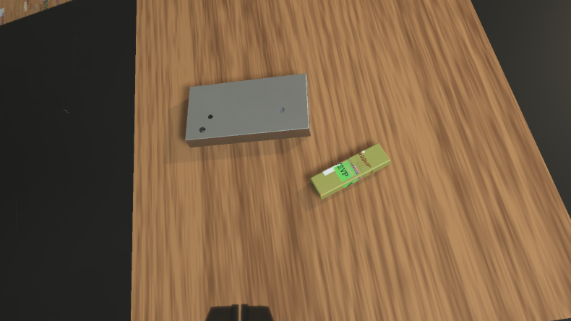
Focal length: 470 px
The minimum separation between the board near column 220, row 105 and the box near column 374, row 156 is 3.8 centimeters.
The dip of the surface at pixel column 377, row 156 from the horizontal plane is 0 deg.
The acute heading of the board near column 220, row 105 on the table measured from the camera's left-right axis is 1 deg.
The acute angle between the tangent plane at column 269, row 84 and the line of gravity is 90 deg.
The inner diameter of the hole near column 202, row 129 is 0.6 centimeters.
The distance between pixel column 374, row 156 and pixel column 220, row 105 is 14.3 centimeters.
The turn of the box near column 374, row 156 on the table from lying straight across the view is 26 deg.
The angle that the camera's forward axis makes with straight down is 27 deg.
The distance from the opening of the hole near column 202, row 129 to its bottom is 0.5 centimeters.
